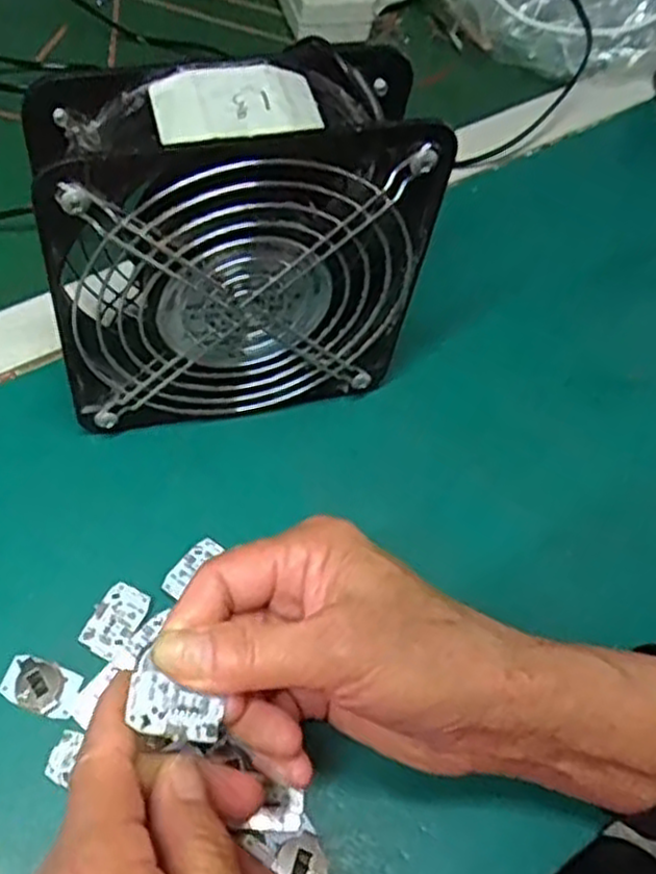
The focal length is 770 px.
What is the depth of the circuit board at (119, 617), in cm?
30.7
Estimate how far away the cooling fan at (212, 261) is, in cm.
32.2
